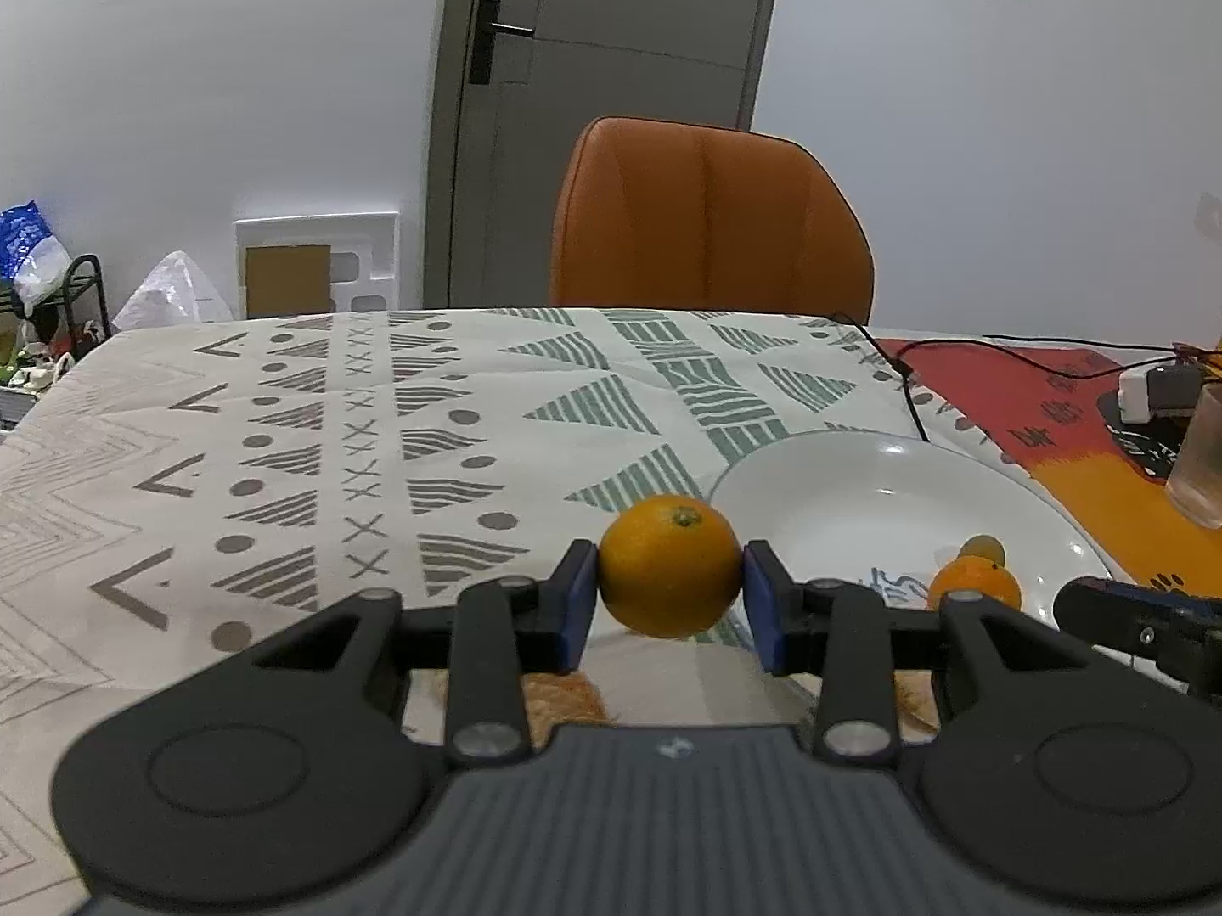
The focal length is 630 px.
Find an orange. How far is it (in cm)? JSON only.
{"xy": [671, 565], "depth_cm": 13.0}
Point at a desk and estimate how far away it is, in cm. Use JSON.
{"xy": [297, 448], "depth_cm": 29.7}
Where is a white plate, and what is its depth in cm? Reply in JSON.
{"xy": [850, 492], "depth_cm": 31.6}
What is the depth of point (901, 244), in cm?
119.6
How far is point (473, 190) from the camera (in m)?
1.514
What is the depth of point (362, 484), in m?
0.277
